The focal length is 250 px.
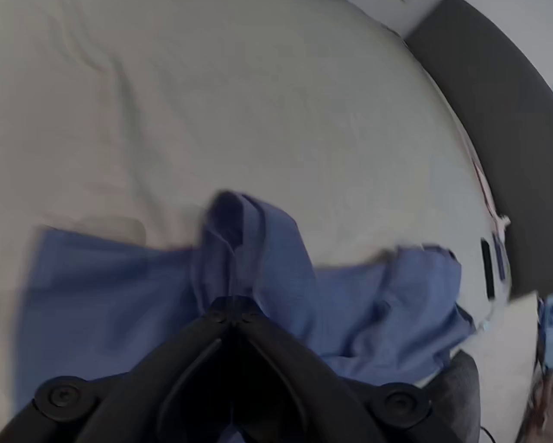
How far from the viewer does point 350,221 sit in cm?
24.2

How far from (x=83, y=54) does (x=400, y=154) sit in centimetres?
43.8

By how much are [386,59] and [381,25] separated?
80.9 cm

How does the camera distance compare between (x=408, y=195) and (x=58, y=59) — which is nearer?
(x=58, y=59)

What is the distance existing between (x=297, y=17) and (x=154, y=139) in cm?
44.7

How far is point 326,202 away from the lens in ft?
0.742

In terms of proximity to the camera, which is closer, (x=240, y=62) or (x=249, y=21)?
(x=240, y=62)

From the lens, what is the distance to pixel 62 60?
0.400ft

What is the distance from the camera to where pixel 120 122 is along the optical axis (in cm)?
14.1

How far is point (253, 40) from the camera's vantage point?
0.263m

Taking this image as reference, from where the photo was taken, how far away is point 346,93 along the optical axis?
1.105 feet

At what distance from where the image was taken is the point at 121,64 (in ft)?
0.499

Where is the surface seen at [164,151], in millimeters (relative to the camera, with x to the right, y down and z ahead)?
(-78, -49, 156)

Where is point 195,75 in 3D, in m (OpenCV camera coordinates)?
(-0.072, -0.134, 0.191)

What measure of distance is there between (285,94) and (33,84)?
0.249m

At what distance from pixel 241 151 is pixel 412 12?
1630mm

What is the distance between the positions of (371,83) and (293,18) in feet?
0.659

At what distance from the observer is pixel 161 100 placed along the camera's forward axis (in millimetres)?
163

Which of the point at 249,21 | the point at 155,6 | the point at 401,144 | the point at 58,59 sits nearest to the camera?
the point at 58,59

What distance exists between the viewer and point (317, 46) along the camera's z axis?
1.182 ft

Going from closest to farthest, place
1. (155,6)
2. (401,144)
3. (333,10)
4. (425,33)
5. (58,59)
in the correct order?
1. (58,59)
2. (155,6)
3. (401,144)
4. (333,10)
5. (425,33)

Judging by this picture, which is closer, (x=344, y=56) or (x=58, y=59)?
(x=58, y=59)

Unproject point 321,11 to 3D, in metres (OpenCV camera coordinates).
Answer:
(0.154, -0.574, 0.512)
